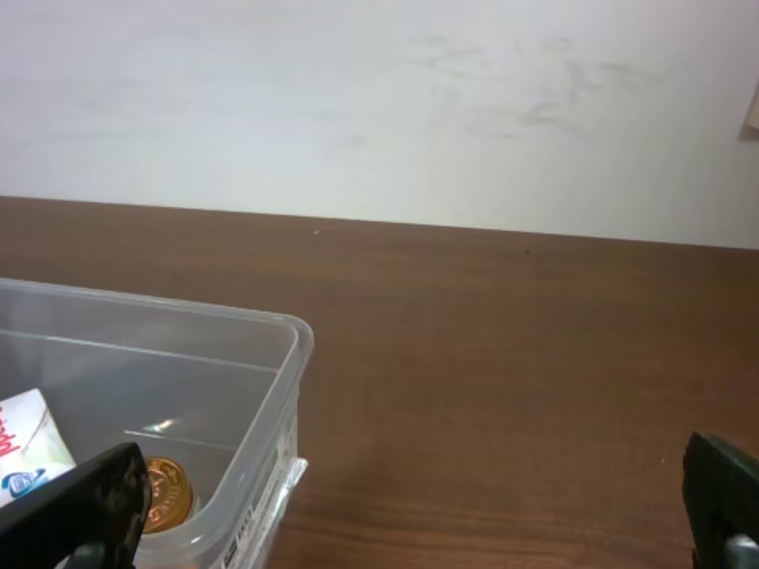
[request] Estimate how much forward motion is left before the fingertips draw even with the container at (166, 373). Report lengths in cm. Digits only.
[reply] 16.5
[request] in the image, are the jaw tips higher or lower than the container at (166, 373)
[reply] lower
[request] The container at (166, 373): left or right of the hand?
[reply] left
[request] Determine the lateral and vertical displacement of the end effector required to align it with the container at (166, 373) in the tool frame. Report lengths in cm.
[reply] 12.8 left, then 9.3 down
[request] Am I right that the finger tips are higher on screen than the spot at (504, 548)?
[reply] yes
